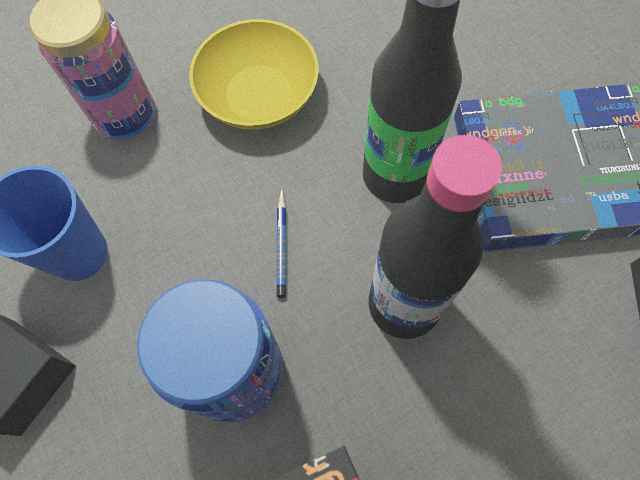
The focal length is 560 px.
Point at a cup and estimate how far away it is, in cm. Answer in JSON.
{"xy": [41, 218], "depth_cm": 46.0}
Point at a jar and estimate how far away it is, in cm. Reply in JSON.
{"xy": [210, 351], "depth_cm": 33.1}
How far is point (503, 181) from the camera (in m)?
0.470
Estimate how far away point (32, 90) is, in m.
0.548
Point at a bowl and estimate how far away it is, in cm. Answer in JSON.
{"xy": [254, 74], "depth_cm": 54.5}
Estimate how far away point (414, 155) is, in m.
0.419
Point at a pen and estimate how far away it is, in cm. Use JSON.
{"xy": [281, 249], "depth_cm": 47.3}
